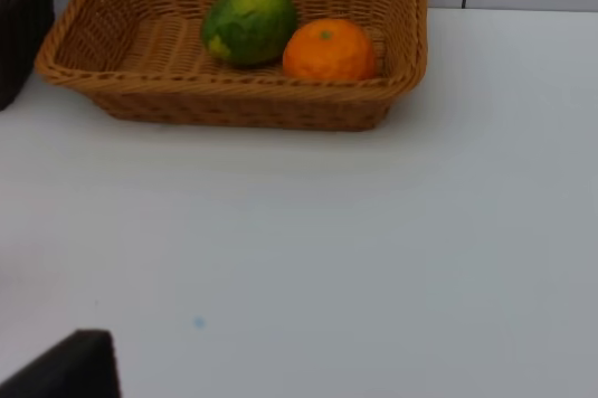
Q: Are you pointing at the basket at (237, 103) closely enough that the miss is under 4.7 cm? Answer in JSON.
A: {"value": false}
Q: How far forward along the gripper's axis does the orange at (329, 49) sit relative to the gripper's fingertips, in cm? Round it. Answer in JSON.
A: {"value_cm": 42}
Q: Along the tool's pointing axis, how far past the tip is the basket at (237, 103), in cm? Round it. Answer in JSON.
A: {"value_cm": 41}
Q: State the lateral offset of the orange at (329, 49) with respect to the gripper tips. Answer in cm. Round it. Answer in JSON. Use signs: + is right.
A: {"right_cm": -2}
